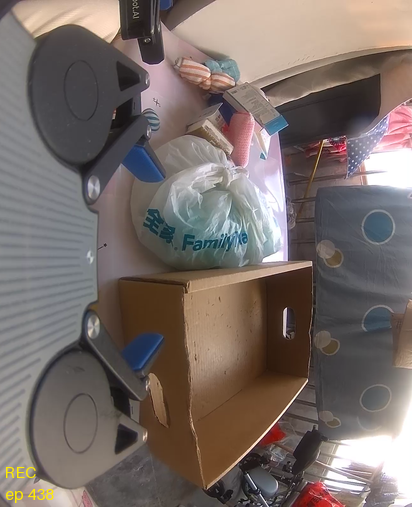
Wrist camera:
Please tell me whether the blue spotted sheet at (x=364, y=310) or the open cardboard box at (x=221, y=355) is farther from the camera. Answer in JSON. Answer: {"answer": "blue spotted sheet"}
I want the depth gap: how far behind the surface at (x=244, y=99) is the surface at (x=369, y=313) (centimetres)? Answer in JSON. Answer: {"answer_cm": 79.1}
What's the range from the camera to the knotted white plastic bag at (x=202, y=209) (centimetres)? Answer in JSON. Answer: {"answer_cm": 29.7}
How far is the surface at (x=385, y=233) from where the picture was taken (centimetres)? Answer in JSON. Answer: {"answer_cm": 116.1}
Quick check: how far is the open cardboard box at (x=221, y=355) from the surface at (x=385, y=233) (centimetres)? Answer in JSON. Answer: {"answer_cm": 129.5}
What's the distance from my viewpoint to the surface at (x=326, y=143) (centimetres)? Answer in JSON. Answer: {"answer_cm": 142.5}
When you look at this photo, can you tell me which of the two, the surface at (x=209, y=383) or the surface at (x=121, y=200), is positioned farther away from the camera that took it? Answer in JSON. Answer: {"answer": "surface at (x=209, y=383)"}
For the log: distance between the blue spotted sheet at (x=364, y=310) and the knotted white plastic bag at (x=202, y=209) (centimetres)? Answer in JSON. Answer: {"answer_cm": 135.0}
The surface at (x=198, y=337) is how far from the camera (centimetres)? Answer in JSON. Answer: {"answer_cm": 38.0}
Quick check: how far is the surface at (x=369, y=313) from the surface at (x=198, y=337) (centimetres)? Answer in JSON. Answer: {"answer_cm": 126.6}
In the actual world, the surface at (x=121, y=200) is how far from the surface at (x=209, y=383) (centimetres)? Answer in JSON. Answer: {"answer_cm": 34.0}
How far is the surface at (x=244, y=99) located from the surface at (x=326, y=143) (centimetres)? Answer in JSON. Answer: {"answer_cm": 135.4}
